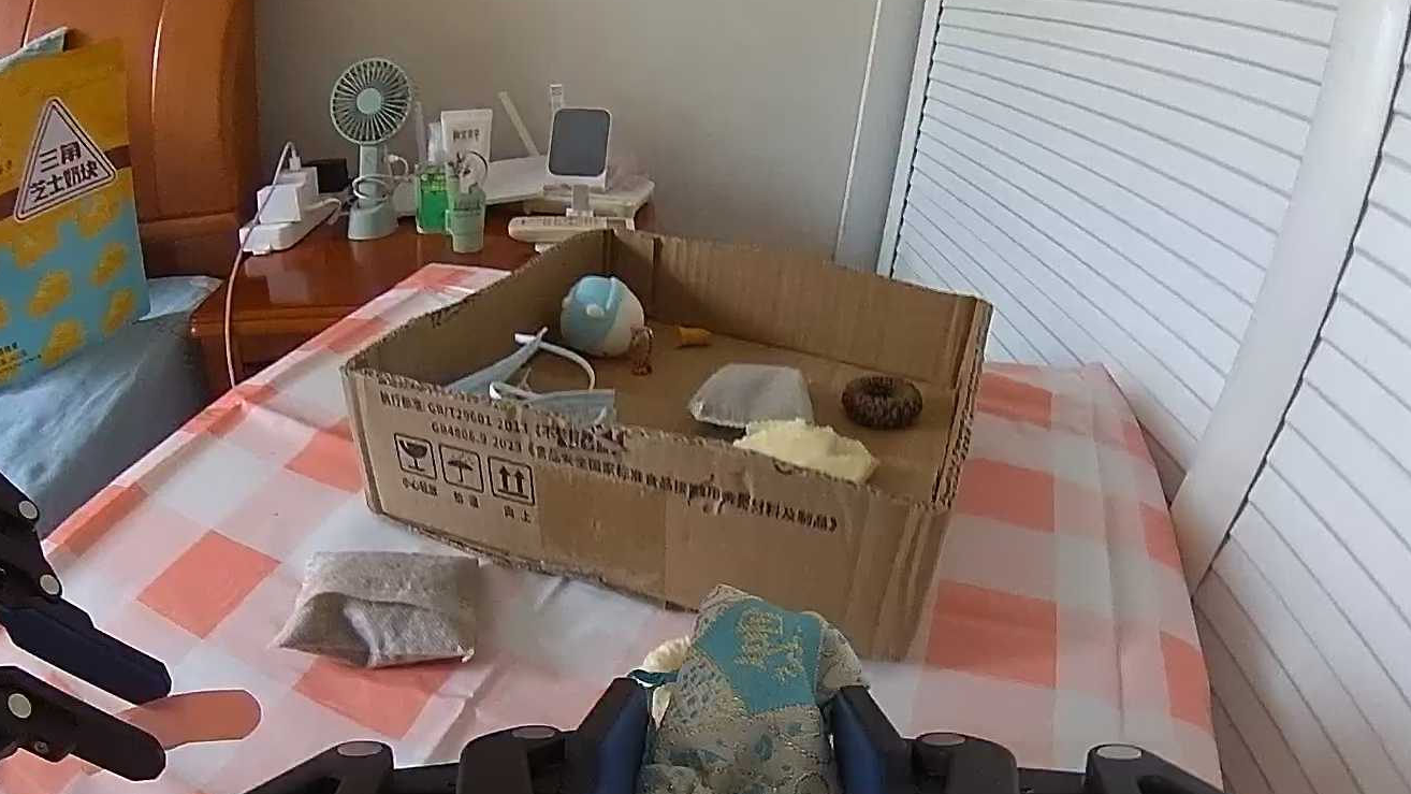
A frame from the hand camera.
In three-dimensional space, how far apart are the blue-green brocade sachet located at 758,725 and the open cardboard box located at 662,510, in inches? 6.7 in.
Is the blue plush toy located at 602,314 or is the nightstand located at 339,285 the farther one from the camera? The nightstand.
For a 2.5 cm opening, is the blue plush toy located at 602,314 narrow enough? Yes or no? No.
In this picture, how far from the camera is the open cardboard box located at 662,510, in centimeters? 29.4 cm.
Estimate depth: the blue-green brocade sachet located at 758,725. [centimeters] 13.2 cm.
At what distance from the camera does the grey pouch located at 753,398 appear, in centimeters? 39.5 cm.
